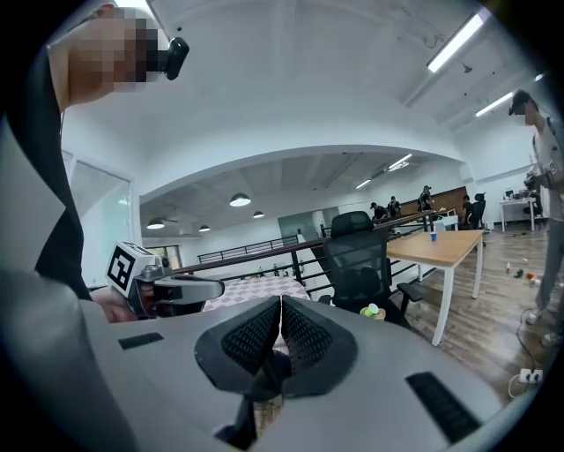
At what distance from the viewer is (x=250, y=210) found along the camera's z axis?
278.88 inches

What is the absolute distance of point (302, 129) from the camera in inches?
60.96

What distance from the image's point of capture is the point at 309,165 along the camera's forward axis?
4888 millimetres

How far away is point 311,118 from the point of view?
1.572 metres

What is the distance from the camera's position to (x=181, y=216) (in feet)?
14.482

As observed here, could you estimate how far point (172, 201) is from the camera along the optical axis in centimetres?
417.9

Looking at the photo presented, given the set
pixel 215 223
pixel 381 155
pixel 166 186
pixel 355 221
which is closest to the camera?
pixel 355 221

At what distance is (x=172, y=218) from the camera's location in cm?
410.6

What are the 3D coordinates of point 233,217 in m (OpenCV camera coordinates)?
(-2.677, -0.641, 6.994)

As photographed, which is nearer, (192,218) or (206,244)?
(192,218)

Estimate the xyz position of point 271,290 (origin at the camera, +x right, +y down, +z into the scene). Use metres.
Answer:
(-0.074, 0.451, 0.920)

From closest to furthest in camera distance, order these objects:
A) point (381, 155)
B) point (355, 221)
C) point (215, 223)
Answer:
point (355, 221)
point (381, 155)
point (215, 223)

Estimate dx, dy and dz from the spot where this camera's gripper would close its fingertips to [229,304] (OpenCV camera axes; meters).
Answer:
(-0.351, 0.457, 0.695)

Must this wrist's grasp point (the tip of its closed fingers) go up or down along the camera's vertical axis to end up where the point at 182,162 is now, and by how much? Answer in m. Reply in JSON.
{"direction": "up", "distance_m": 0.976}

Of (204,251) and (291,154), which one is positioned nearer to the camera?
(291,154)

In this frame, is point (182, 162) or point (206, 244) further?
point (206, 244)

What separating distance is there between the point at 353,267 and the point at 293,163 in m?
4.546

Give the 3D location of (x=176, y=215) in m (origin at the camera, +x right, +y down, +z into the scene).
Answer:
(-4.005, -0.514, 4.257)

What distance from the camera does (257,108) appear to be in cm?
156.6

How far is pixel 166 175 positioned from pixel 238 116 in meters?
1.340

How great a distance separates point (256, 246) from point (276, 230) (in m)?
1.406

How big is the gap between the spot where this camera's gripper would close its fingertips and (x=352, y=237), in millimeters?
1089

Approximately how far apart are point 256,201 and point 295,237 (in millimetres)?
2933

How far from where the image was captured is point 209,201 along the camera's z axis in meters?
5.459

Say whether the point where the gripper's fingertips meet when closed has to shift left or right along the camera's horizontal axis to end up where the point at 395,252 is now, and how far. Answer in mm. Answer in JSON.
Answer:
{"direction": "right", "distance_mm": 1090}

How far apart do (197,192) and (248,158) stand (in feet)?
13.120

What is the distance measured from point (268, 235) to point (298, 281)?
5.892 m
